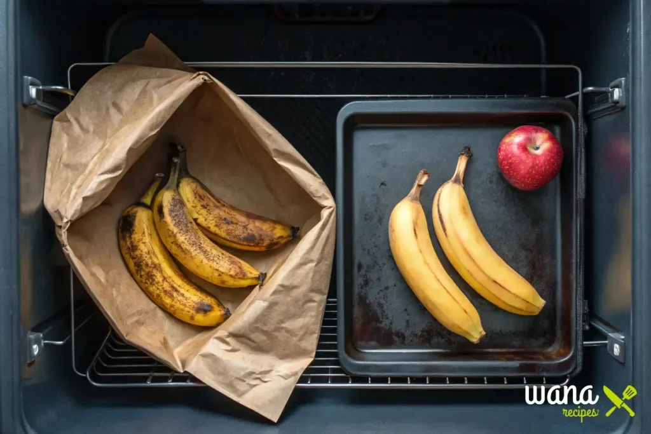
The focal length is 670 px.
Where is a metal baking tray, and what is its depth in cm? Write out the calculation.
Pixel: (498, 215)
Endpoints: (430, 100), (479, 375)
Apparent size = √((479 - 430)² + (375 - 100)²) = 279 px
True size ≈ 34.1 cm
Distance = focal length · true size / apparent size = 670 · 34.1 / 279 = 81.9 cm
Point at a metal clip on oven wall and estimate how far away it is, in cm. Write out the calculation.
Pixel: (606, 98)
Endpoints: (565, 97), (625, 91)
Apparent size = √((625 - 565)² + (97 - 91)²) = 60 px
True size ≈ 6.7 cm
Distance = focal length · true size / apparent size = 670 · 6.7 / 60 = 74.8 cm
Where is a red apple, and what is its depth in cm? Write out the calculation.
Pixel: (529, 157)
Endpoints: (504, 176), (555, 137)
Apparent size = √((555 - 504)² + (176 - 137)²) = 64 px
True size ≈ 7.4 cm
Distance = focal length · true size / apparent size = 670 · 7.4 / 64 = 77.5 cm
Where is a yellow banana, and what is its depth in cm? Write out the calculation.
Pixel: (429, 267)
Endpoints: (398, 203), (473, 342)
Apparent size = √((473 - 398)² + (342 - 203)²) = 158 px
True size ≈ 18.4 cm
Distance = focal length · true size / apparent size = 670 · 18.4 / 158 = 78.0 cm
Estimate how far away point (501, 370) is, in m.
0.79
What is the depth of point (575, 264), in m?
0.79
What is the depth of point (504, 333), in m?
0.82
